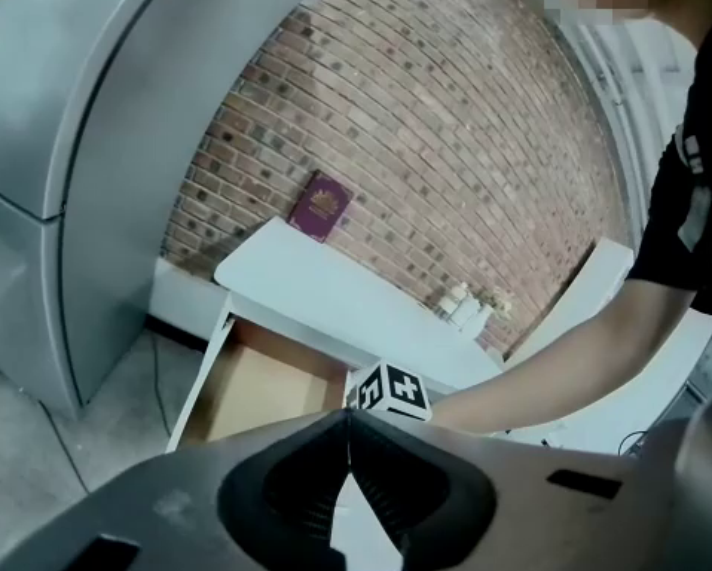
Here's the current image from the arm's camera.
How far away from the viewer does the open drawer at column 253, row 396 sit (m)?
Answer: 0.422 metres
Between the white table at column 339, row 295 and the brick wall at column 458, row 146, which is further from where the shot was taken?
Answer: The brick wall
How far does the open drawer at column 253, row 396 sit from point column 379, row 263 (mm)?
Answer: 721 millimetres
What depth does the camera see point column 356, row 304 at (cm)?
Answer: 53.4 centimetres
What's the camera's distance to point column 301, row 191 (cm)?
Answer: 78.3 centimetres
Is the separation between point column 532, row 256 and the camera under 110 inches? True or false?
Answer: True
